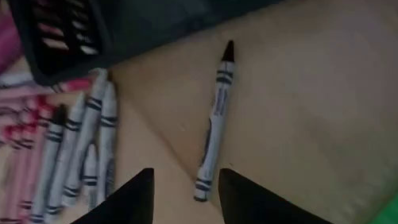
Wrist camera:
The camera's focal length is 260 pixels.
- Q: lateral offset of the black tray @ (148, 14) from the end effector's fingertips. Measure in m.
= 0.021 left
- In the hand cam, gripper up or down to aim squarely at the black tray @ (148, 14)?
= up
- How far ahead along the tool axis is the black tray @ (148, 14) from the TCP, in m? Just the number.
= 0.066
